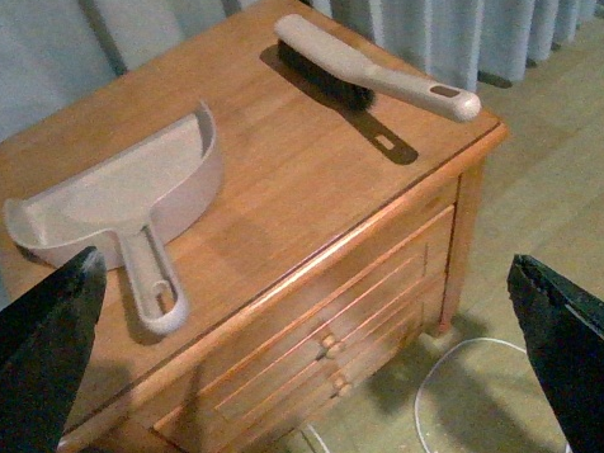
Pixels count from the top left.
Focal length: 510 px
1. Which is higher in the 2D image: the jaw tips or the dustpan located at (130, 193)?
In the 2D image, the dustpan located at (130, 193) appears higher than the jaw tips.
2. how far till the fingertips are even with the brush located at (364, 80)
It's 36.0 centimeters.
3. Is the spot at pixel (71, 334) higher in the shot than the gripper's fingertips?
No.
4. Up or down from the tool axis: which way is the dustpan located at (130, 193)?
Go down.
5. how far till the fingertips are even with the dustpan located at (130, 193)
It's 35.4 centimeters.
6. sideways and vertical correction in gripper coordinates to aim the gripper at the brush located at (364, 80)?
It's 8.6 centimeters to the right and 9.7 centimeters down in the gripper's frame.
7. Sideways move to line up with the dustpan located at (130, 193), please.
Maybe 14.2 centimeters to the left.
